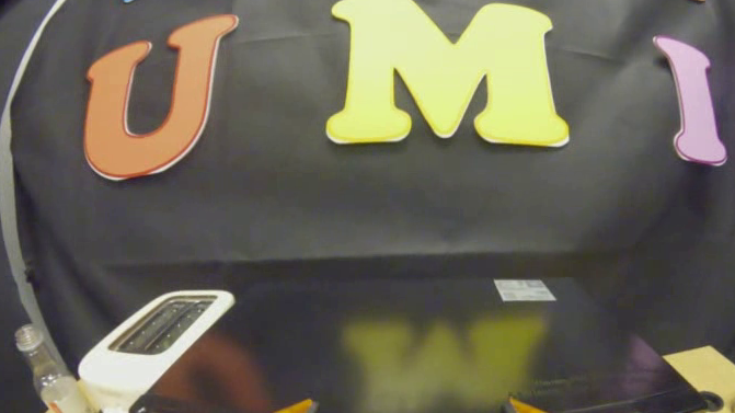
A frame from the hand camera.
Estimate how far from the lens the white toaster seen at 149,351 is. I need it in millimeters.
266mm

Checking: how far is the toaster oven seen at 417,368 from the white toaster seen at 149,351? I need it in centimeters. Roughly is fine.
26cm

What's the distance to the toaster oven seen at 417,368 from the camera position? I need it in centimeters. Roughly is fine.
18cm

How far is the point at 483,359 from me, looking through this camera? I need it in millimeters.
183mm

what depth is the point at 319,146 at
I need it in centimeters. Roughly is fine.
51cm

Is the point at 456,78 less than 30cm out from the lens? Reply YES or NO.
NO

